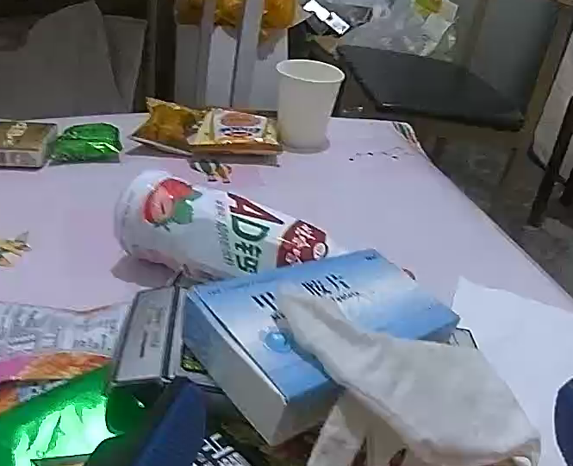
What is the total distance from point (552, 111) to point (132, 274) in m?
1.833

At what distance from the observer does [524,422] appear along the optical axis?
0.808 feet

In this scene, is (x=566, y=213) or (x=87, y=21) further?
(x=566, y=213)

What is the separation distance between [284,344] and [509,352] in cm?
21.2

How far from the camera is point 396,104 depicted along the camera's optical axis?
3.070 ft

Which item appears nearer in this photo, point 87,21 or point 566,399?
point 566,399

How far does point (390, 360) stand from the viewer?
21.2 cm

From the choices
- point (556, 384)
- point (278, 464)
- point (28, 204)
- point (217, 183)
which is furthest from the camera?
point (217, 183)

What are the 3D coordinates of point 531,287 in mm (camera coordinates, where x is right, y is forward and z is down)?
(208, 416, 47)

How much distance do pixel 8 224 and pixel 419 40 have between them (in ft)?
4.253

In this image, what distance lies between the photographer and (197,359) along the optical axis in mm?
230

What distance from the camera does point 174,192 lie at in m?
0.351

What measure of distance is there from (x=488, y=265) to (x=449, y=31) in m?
1.480

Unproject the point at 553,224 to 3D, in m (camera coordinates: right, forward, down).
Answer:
(0.819, 1.485, -0.030)

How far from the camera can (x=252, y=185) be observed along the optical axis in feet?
1.641

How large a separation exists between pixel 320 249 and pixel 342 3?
1795 mm

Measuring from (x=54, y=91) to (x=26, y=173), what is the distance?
87.8 centimetres

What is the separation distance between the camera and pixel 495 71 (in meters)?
1.801

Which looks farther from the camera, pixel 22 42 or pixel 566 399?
pixel 22 42

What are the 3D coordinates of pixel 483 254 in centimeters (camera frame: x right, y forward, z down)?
(17.6, 45.0, 1.8)

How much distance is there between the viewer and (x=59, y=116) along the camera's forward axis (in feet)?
4.108

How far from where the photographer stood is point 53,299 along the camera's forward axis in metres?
0.343

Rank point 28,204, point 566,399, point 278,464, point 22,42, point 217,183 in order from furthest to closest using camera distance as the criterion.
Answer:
point 22,42 → point 217,183 → point 28,204 → point 278,464 → point 566,399
